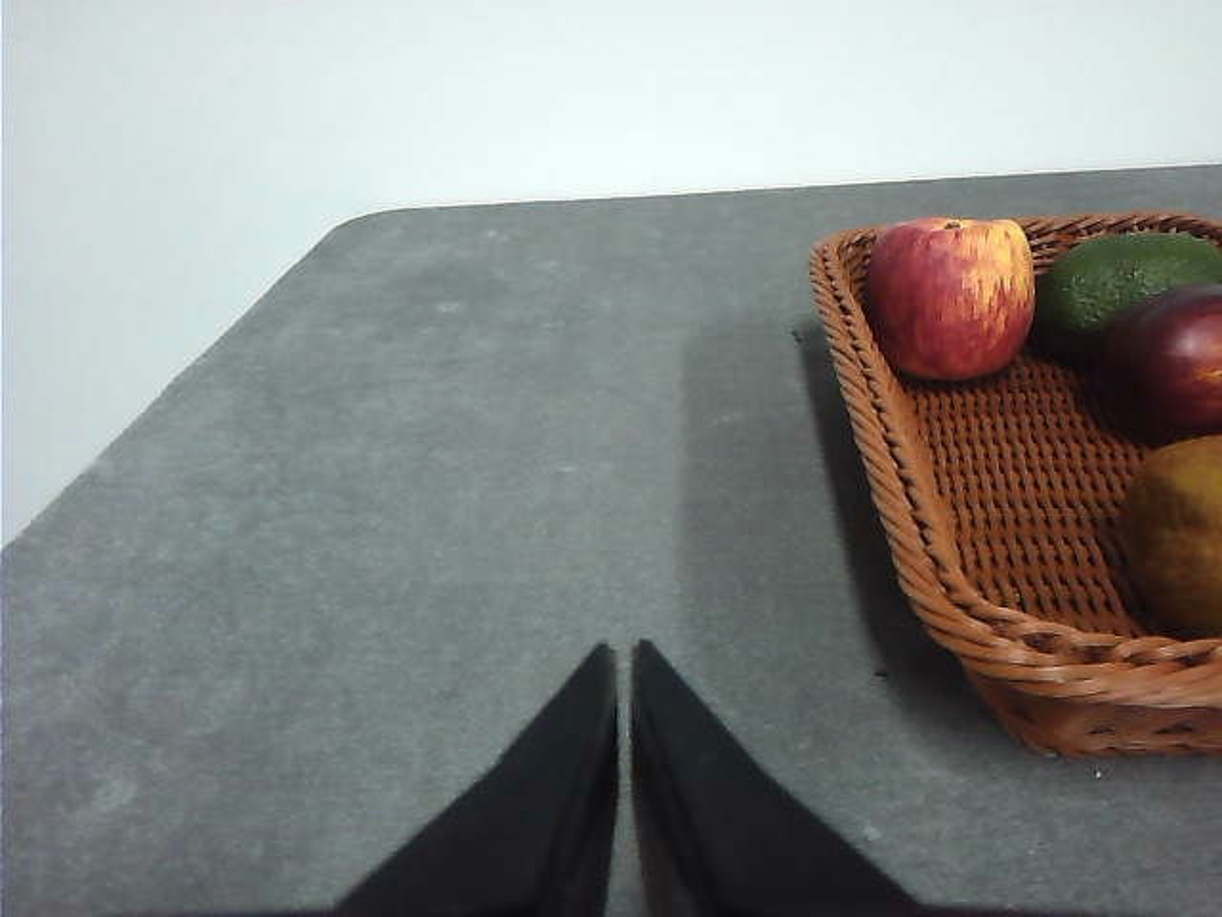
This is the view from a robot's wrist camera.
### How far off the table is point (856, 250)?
5.8 cm

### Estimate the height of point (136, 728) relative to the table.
0.0 cm

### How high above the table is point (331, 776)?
0.0 cm

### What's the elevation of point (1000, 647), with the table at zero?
5.8 cm

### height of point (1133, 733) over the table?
2.1 cm

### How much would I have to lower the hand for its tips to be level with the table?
11.5 cm

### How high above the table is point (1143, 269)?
6.1 cm

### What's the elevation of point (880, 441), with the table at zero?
6.0 cm

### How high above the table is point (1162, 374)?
4.6 cm

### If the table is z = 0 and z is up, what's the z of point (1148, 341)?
5.3 cm

